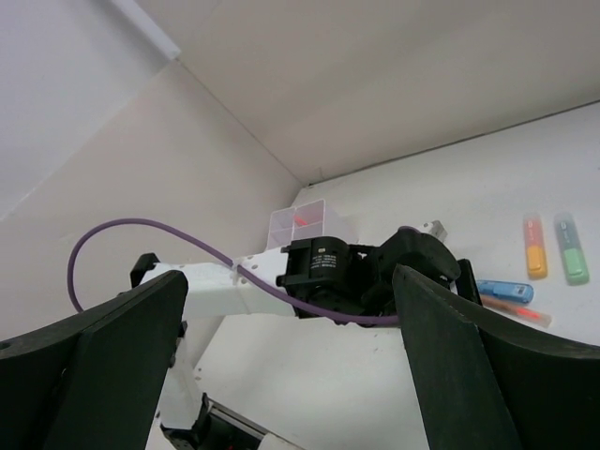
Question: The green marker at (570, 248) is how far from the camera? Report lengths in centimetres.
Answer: 49.4 cm

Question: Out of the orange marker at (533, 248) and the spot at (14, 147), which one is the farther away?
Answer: the spot at (14, 147)

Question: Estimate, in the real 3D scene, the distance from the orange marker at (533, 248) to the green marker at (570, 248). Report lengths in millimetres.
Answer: 44 mm

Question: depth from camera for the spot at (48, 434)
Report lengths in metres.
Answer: 0.070 m

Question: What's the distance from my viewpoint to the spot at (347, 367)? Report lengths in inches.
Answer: 24.9 in

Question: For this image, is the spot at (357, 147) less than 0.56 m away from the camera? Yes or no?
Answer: no

